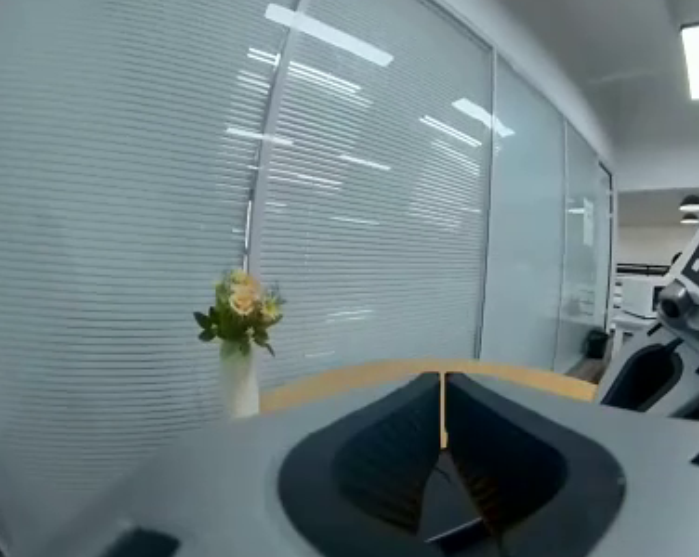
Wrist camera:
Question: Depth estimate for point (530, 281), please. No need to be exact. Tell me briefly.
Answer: That's 1.6 m.

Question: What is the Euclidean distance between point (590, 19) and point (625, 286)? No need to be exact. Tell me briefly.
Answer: About 2.5 m apart.

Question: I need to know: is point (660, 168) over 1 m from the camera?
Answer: Yes.

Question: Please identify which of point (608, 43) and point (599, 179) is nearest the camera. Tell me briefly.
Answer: Point (608, 43) is closest.

